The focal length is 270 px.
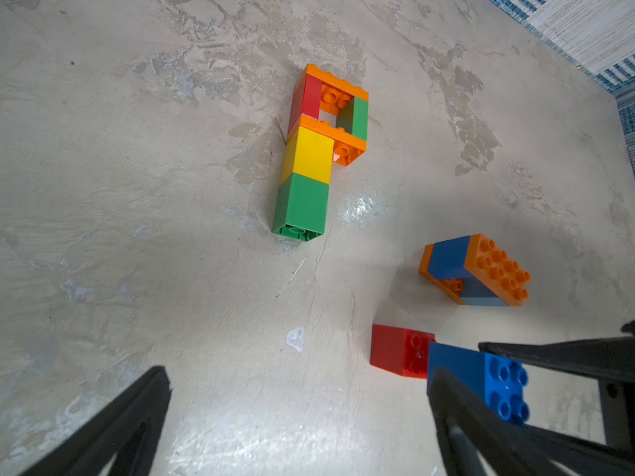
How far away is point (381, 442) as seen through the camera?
219 mm

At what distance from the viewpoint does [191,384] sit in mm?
168

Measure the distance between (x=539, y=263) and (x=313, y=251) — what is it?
32.5cm

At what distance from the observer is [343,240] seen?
0.239m

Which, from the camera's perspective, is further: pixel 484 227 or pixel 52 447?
pixel 484 227

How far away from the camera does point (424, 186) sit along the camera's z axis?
0.985 feet

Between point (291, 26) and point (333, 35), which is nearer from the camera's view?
point (291, 26)

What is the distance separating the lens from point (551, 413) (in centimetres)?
31.6

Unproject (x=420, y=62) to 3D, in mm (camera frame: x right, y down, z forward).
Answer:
(130, -211, 345)

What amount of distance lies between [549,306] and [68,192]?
50.1 cm

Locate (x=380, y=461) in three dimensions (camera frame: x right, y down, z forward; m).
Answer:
(0.048, 0.163, 0.215)

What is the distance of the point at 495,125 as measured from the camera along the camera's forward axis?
0.392 m

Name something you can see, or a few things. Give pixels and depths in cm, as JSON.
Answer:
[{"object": "blue brick", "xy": [480, 379], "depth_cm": 15.9}, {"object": "red brick", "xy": [398, 350], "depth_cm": 20.9}, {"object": "flat-lying plastic brick letter", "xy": [309, 152], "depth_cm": 20.8}]

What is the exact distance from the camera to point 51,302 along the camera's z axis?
0.144m

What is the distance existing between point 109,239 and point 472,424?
0.658ft

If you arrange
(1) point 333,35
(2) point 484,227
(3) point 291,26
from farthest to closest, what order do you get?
(2) point 484,227 → (1) point 333,35 → (3) point 291,26

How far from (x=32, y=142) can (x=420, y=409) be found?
1.119 ft

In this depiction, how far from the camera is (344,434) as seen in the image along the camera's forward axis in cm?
20.7
